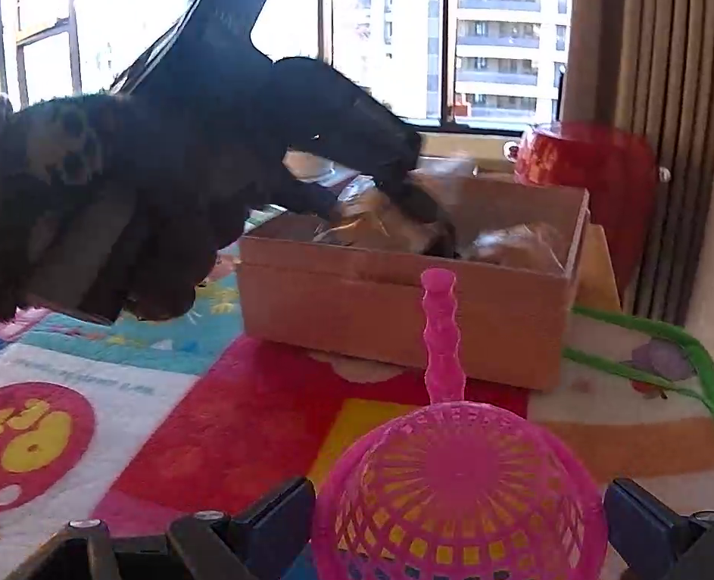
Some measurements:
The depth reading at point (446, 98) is 2.87 m.
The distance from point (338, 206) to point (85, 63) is 4.03 m.
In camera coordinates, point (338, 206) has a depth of 0.35 m.
